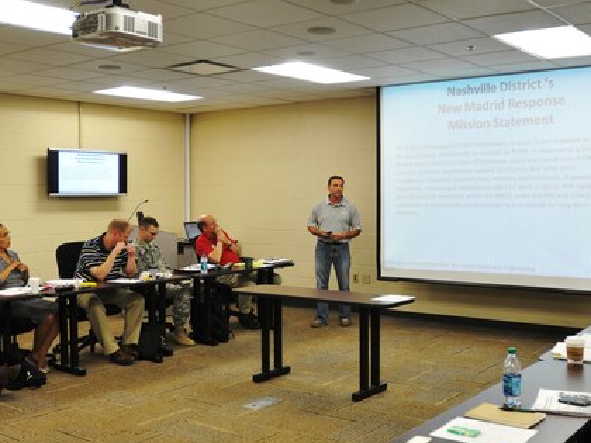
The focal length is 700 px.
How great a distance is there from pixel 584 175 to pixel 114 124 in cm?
576

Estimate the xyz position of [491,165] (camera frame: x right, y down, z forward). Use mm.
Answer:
(1988, -570, 6925)

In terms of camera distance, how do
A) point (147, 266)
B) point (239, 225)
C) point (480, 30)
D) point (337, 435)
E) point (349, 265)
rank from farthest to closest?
1. point (239, 225)
2. point (349, 265)
3. point (147, 266)
4. point (480, 30)
5. point (337, 435)

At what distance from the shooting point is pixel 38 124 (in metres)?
8.31

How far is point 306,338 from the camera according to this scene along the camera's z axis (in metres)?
6.90

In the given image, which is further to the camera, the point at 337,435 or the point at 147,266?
the point at 147,266

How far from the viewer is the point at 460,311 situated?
7483 mm

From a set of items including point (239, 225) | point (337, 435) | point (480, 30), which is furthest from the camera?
point (239, 225)

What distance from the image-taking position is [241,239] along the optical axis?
9.49 m

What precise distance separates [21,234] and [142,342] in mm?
2929

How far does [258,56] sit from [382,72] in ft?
4.50

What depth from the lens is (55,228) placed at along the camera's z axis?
8519 mm

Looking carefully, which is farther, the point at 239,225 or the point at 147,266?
the point at 239,225

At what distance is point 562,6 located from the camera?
4.22 meters

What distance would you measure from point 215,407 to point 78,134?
506 cm

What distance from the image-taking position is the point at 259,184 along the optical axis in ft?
30.5

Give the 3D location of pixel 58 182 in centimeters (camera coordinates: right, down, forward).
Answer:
(-278, -47, 839)

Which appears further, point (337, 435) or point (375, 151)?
point (375, 151)

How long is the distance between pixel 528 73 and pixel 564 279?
202cm

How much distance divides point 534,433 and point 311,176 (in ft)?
22.4

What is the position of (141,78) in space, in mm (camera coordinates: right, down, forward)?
(-1519, -1422, 6972)

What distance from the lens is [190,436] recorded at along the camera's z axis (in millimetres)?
4176

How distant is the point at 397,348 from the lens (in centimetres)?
642
